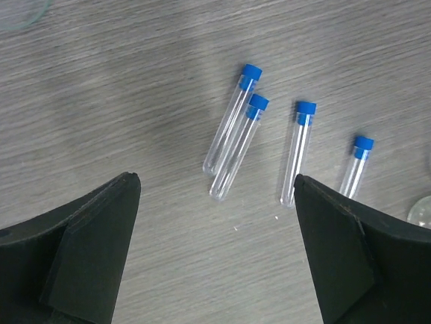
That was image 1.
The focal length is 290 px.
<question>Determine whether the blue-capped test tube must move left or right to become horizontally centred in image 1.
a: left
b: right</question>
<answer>a</answer>
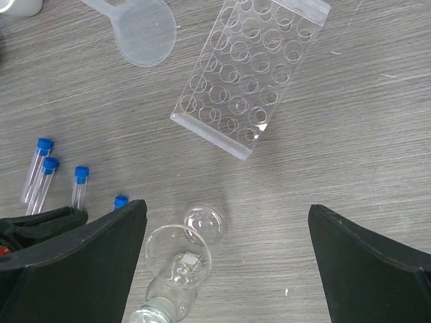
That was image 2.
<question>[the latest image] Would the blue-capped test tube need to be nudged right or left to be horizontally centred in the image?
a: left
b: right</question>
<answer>b</answer>
